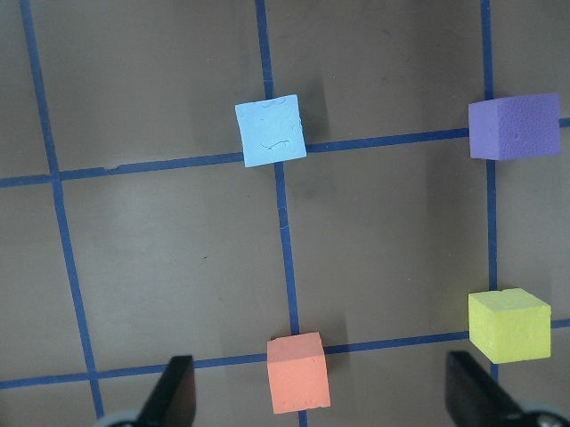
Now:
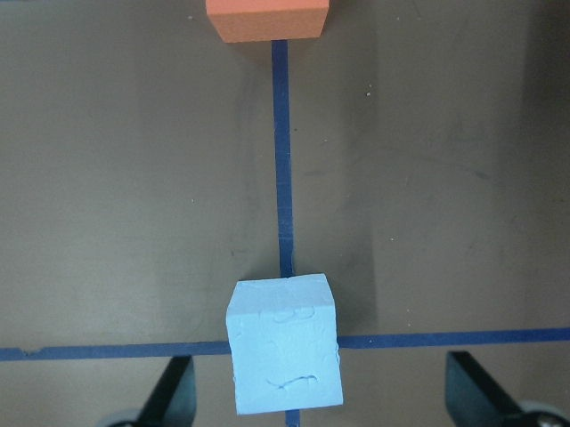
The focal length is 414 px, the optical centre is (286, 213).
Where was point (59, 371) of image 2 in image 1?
[128, 180]
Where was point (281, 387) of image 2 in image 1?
[270, 148]
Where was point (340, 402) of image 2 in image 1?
[305, 155]
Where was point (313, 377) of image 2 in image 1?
[288, 141]
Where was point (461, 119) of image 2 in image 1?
out of view
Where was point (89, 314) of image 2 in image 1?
[147, 139]
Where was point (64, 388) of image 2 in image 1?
[132, 192]
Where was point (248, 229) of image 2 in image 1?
[244, 76]
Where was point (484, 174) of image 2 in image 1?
[387, 31]
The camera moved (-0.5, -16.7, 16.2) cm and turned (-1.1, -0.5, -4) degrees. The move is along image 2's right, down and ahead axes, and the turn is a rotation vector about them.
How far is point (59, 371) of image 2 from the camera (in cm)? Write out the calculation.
In image 1: (128, 180)
Lens distortion: small
Corrected for the turn = (128, 180) rotated by (1.1, 0.5, 4) degrees = (135, 161)
Parallax in y = 161 - 371 = -210 px
Pixels from centre = 161 - 213 = -52 px
Depth = (focal length * move down - pixels from centre * move ahead) / parallax = (414 * (-16.7) - (-52) * 16.2) / (-210) = (-6913.8 - (-842.4)) / (-210) = -6071.4 / (-210) = 28.9 cm
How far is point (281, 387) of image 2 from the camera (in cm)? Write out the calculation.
In image 1: (270, 148)
Lens distortion: small
Corrected for the turn = (270, 148) rotated by (1.1, 0.5, 4) degrees = (278, 139)
Parallax in y = 139 - 387 = -248 px
Pixels from centre = 139 - 213 = -74 px
Depth = (focal length * move down - pixels from centre * move ahead) / parallax = (414 * (-16.7) - (-74) * 16.2) / (-248) = (-6913.8 - (-1198.8)) / (-248) = -5715 / (-248) = 23.0 cm
